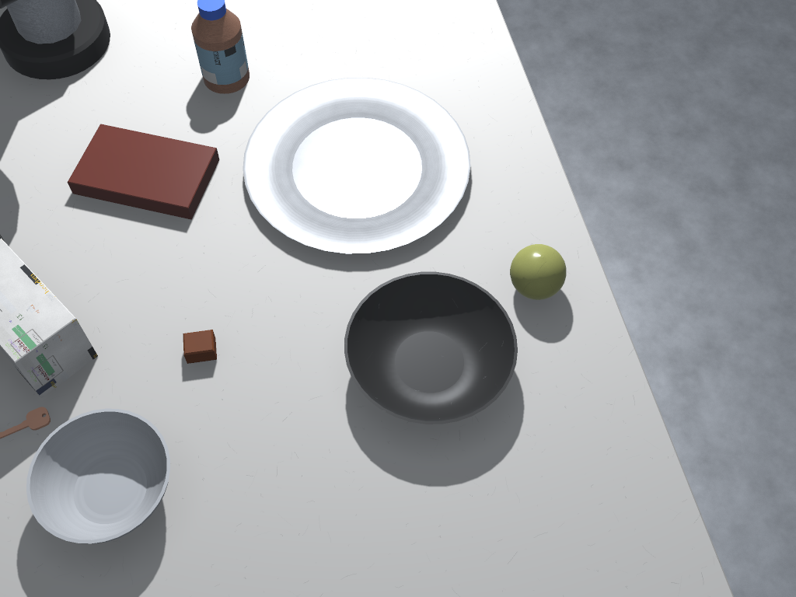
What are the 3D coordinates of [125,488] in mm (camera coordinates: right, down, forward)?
(-248, 173, 829)

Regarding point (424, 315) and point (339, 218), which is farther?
point (339, 218)

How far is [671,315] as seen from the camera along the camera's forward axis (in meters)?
1.662

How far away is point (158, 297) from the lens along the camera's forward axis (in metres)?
0.940

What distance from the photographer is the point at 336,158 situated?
3.392ft

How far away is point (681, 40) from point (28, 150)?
1504 mm

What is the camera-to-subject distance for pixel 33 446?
85.4 centimetres

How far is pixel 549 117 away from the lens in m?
1.911

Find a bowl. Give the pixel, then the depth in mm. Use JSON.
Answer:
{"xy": [98, 476], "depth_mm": 835}

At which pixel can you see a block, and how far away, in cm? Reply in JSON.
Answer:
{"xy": [200, 346], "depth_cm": 88.8}

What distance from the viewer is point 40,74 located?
108.7 centimetres

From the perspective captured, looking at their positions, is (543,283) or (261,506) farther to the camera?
(543,283)

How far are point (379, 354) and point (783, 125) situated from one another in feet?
4.475

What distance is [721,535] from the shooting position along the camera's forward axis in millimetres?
1450

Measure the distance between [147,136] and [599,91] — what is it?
1.198 meters

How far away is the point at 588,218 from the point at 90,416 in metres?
1.179

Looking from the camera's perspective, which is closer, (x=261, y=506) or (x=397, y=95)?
(x=261, y=506)

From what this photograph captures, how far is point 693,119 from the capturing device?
191.1 cm

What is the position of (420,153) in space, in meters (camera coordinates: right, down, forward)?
(0.026, -0.165, 1.038)
